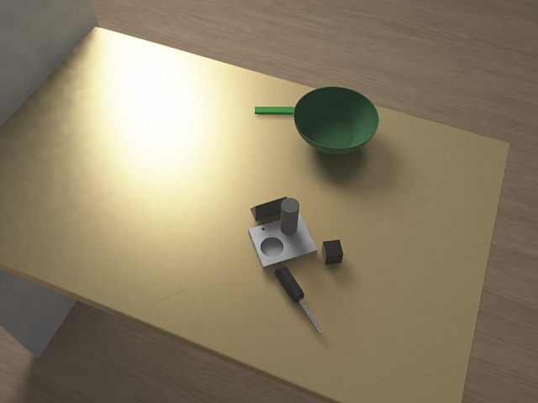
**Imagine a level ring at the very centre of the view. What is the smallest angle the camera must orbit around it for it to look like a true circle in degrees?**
35

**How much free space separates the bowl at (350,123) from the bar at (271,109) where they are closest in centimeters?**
3

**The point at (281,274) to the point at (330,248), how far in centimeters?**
9

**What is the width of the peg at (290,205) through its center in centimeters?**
3

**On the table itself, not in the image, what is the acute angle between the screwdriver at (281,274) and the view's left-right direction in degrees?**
60

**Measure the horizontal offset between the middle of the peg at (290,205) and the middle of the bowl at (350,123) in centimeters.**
24

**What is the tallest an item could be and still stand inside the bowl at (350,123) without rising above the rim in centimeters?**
6

